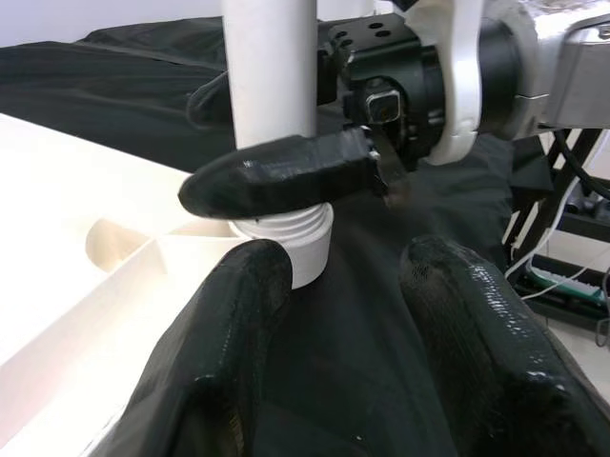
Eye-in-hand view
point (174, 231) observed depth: 0.209 metres
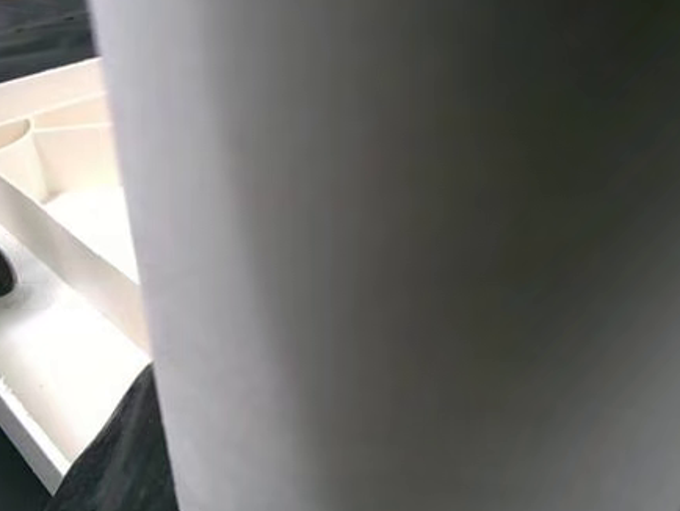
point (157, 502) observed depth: 0.061 metres
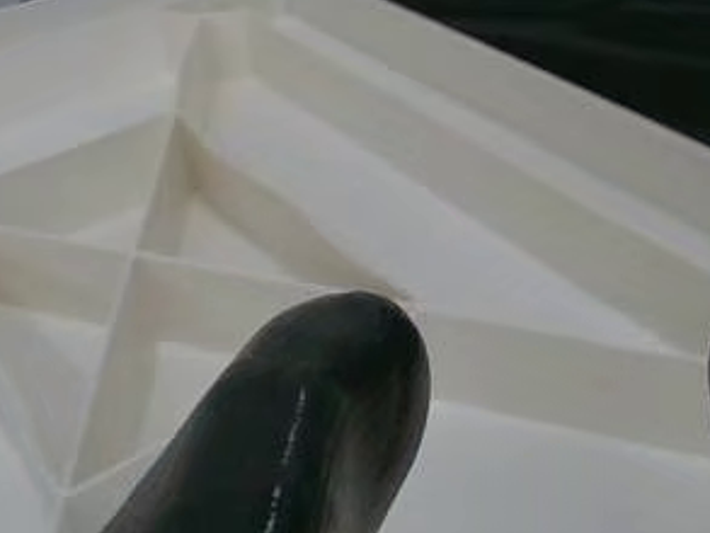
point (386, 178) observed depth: 0.376 metres
